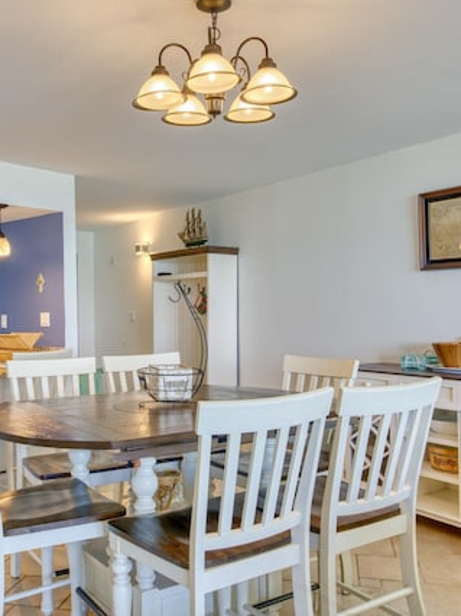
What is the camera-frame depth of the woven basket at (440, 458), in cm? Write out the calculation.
Opposite edges: (426, 458), (458, 458)
Actual span across the view: about 17.5 cm
Apparent span = 458 - 426 = 32 px
Focal length: about 580 px
Depth = focal length * actual span / apparent span = 580 * 17.5 / 32 = 317.2 cm
